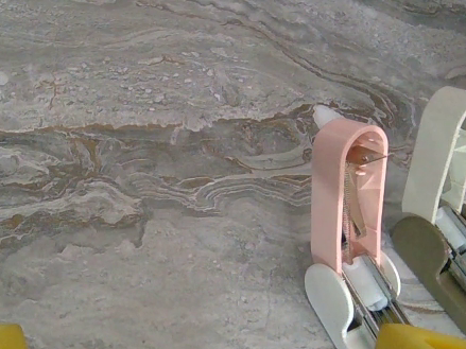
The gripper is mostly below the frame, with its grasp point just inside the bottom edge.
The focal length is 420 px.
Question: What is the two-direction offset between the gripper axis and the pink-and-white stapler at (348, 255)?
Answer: 0.058m right; 0.021m down

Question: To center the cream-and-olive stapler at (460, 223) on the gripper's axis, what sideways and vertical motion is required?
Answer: 0.116m right; 0.021m down

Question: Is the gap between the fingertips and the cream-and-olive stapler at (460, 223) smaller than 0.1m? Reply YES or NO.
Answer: NO

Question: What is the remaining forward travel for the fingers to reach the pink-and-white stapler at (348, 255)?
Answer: 0.068m

